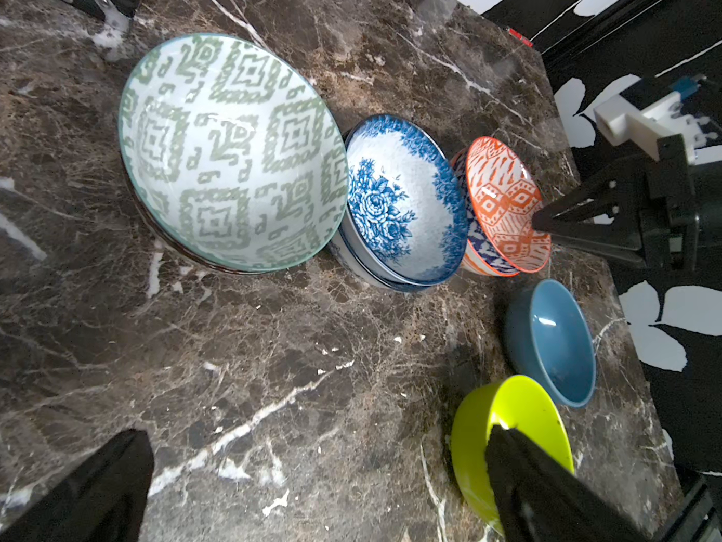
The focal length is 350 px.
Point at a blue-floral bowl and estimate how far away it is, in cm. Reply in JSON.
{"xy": [405, 200], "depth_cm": 28.9}
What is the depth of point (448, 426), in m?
0.295
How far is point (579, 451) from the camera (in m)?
0.387
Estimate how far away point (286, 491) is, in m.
0.212
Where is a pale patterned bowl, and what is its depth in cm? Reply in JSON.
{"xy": [232, 144], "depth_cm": 21.7}
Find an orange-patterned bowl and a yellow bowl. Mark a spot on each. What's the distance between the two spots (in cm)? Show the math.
Orange-patterned bowl: at (506, 198), depth: about 33.4 cm
Yellow bowl: at (516, 404), depth: about 29.9 cm
Offset in the image plane: about 17.0 cm
Depth offset = 33.4 - 29.9 = 3.5 cm
Straight-line distance = sqrt(offset in the image plane^2 + depth offset^2) = sqrt(17.0^2 + 3.5^2) = 17.4 cm
